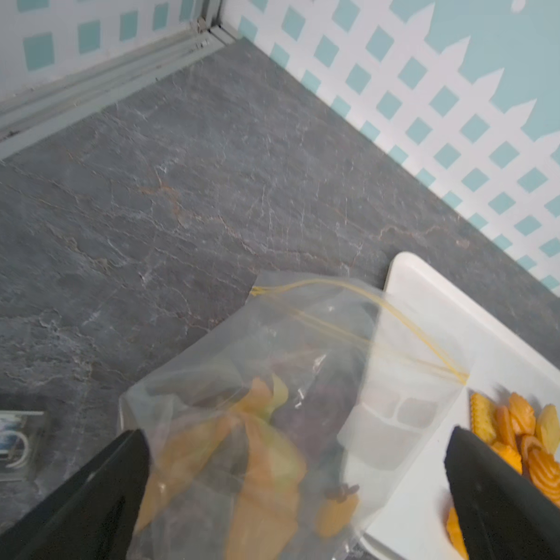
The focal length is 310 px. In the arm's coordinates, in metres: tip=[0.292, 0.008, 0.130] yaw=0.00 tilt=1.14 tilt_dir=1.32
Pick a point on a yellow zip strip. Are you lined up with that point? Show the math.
Yellow zip strip: pixel (257, 290)
Where the gripper would land, going straight down: (200, 474)
Offset right in the picture ≈ 0.027 m
Offset up in the picture ≈ 0.123 m
Picture right, in the arm's axes = (cos(yaw), sin(yaw)) = (cos(0.00), sin(0.00)) = (1.000, 0.000)
Picture up, in the arm's axes = (-sin(yaw), cos(yaw)) = (0.000, 1.000)
Move = offset right · picture right + offset up · picture up = 0.027 · (1.000, 0.000) + 0.123 · (0.000, 1.000) = (0.027, 0.123) m
New position = tip + move = (0.292, 0.008) + (0.027, 0.123) = (0.319, 0.131) m
Length of the move = √(0.027² + 0.123²) = 0.126 m
Lined up (within 0.02 m)? 0.126 ≥ 0.02, so no
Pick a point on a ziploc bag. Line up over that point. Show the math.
Ziploc bag: pixel (288, 416)
Where the gripper would land, going straight down: (200, 474)
Offset right in the picture ≈ 0.054 m
Offset up in the picture ≈ 0.033 m
Picture right, in the arm's axes = (cos(yaw), sin(yaw)) = (cos(0.00), sin(0.00)) = (1.000, 0.000)
Picture up, in the arm's axes = (-sin(yaw), cos(yaw)) = (0.000, 1.000)
Move = offset right · picture right + offset up · picture up = 0.054 · (1.000, 0.000) + 0.033 · (0.000, 1.000) = (0.054, 0.033) m
New position = tip + move = (0.292, 0.008) + (0.054, 0.033) = (0.346, 0.041) m
Length of the move = √(0.054² + 0.033²) = 0.063 m
Lined up already (within 0.02 m)? 0.063 ≥ 0.02, so no
